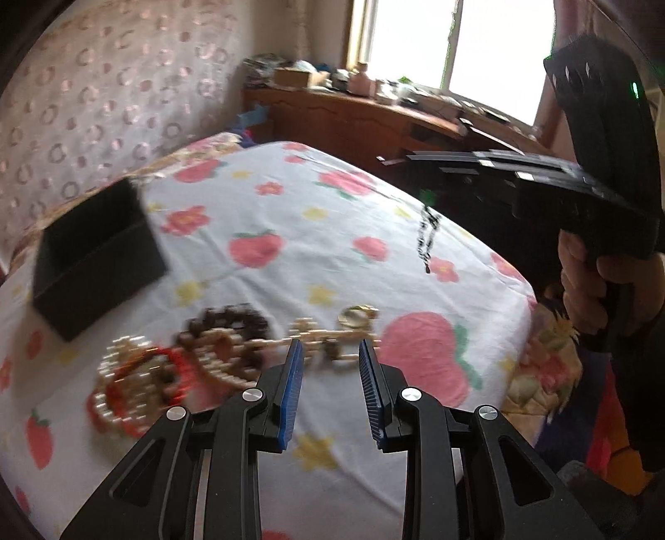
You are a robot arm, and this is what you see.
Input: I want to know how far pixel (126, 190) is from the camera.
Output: 7.8 inches
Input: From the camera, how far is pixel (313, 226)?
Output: 9.8 inches
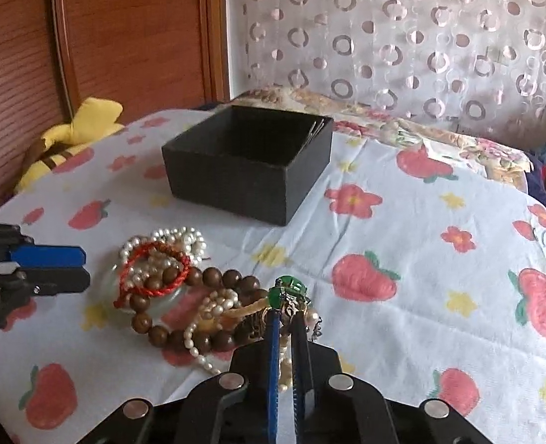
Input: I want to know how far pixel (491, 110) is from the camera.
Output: 60.5 inches
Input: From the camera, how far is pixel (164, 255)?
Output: 8.5 inches
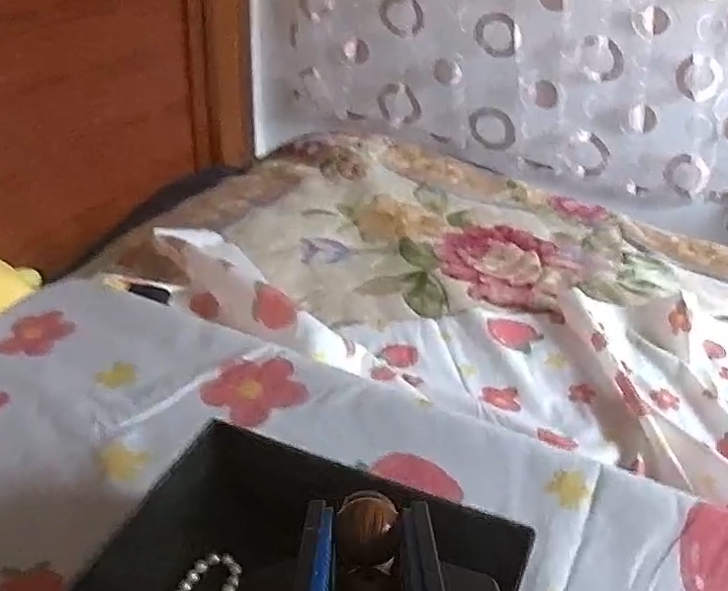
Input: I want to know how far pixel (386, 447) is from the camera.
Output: 11.6 inches
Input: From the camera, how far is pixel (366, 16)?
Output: 76.9 inches
